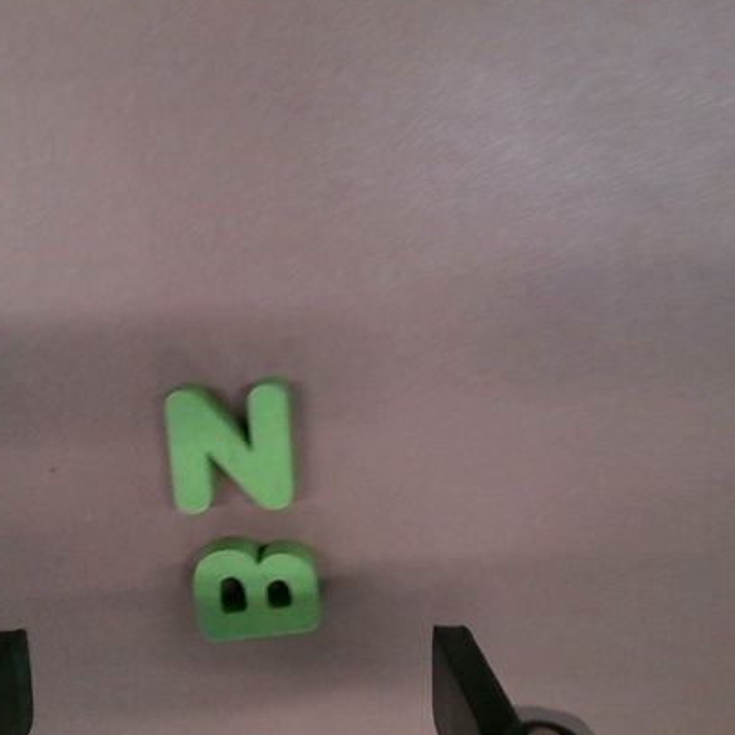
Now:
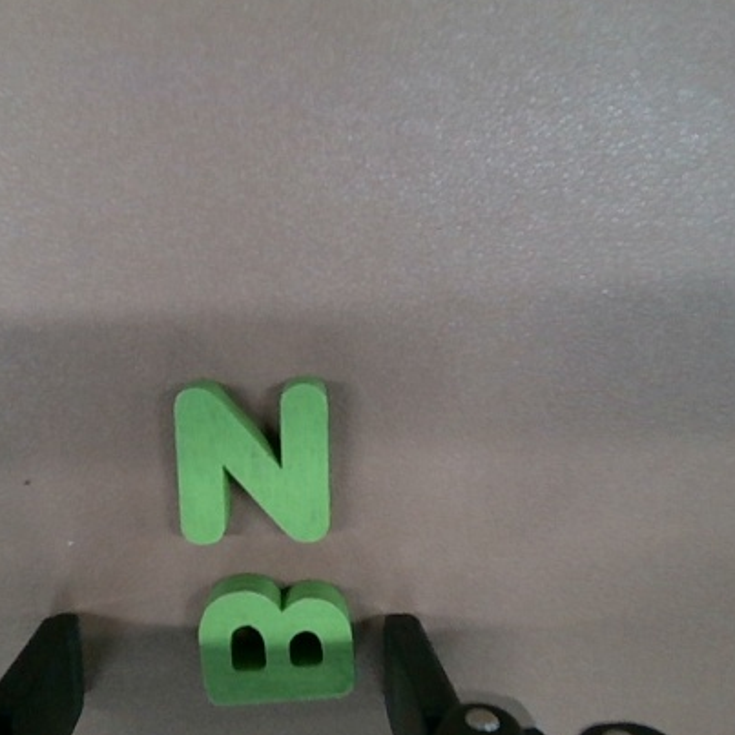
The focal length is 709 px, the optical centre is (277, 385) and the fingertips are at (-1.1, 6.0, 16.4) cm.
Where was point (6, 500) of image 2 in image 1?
[36, 485]
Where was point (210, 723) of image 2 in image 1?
[206, 655]
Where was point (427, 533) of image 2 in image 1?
[376, 498]
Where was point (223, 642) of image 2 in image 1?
[212, 591]
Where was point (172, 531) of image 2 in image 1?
[168, 504]
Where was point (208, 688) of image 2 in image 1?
[203, 628]
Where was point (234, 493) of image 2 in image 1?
[216, 473]
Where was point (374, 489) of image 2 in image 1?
[330, 464]
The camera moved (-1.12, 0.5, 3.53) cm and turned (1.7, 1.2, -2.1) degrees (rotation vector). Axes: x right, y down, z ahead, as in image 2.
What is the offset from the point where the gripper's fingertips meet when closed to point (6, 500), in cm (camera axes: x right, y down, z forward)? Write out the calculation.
Match in image 1: (36, 485)
Lens distortion: small
Corrected for the turn = (36, 485) rotated by (-1.7, -1.2, 2.1) degrees = (14, 498)
Disparity in x = 14 − 6 = 8 px, too small to triangulate
Depth by eye ≈ 14.8 cm
Right of the camera = (x − centre x) × depth ÷ focal length = (6 − 277) × 14.8 ÷ 709 = -5.7 cm
Down from the camera = (y − centre y) × depth ÷ focal length = (500 − 385) × 14.8 ÷ 709 = 2.4 cm
Offset = (right, down, depth) − fingertips = (-5.7, 2.4, 14.8) − (-1.1, 6.0, 16.4) = (-4.6, -3.6, -1.6) cm
Would closing now pinch that exact spot? no
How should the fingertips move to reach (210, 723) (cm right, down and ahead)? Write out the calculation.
Match in image 1: (206, 655)
Lens distortion: small
Corrected for the turn = (206, 655) rotated by (-1.7, -1.2, 2.1) degrees = (180, 677)
Disparity in y = 677 − 723 = -46 px
Pixels from centre = 677 − 385 = 292 px
Depth = (focal length × move down − pixels from centre × move ahead) ÷ disparity = (709 × 0.5 − 292 × 3.53) ÷ (-46) = (354.5 − 1030.76) ÷ (-46) = -676.26 ÷ (-46) = 14.7 cm
Right of the camera = (x − centre x) × depth ÷ focal length = (210 − 277) × 14.7 ÷ 709 = -1.4 cm
Down from the camera = (y − centre y) × depth ÷ focal length = (723 − 385) × 14.7 ÷ 709 = 7.0 cm
Offset = (right, down, depth) − fingertips = (-1.4, 7.0, 14.7) − (-1.1, 6.0, 16.4) = (-0.3, 1.0, -1.7) cm
Would closing now pinch that exact spot? yes
